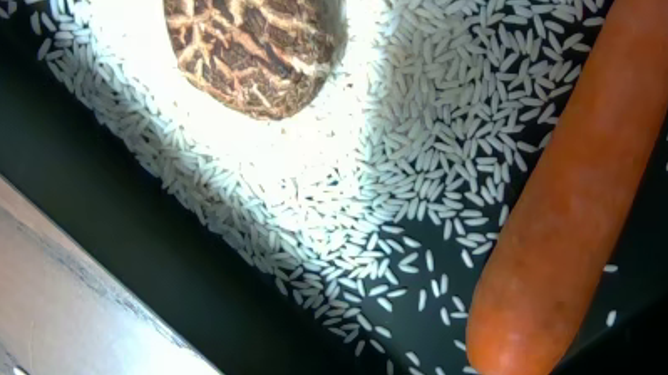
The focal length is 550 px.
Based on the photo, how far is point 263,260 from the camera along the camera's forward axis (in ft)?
0.571

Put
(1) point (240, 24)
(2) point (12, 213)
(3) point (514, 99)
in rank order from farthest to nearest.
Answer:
1. (2) point (12, 213)
2. (3) point (514, 99)
3. (1) point (240, 24)

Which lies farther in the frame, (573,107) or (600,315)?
(600,315)

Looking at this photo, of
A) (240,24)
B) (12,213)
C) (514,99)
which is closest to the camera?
(240,24)

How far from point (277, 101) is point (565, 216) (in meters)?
0.080

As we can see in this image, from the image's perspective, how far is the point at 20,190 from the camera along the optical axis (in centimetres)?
13.6

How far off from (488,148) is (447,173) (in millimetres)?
14

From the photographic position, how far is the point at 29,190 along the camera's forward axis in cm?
13.8

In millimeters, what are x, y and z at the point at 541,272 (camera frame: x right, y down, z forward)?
(55, 22, 139)

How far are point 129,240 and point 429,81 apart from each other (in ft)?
0.309

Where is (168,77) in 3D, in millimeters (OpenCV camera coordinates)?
(-48, -31, 163)

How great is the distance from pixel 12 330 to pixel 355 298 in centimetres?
12.0

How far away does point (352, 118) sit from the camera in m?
0.161

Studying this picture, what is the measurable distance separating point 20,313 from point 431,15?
166 millimetres

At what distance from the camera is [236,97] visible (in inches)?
5.72

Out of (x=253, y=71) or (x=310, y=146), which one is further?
(x=310, y=146)

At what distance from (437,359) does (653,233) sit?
79 millimetres

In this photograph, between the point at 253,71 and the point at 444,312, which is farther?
the point at 444,312

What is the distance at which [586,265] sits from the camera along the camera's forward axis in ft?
0.450

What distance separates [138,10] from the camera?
0.161 meters

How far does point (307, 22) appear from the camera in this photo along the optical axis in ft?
0.451

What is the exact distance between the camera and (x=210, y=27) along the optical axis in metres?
0.137

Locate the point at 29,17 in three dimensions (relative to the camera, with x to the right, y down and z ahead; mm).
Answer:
(-87, -48, 164)
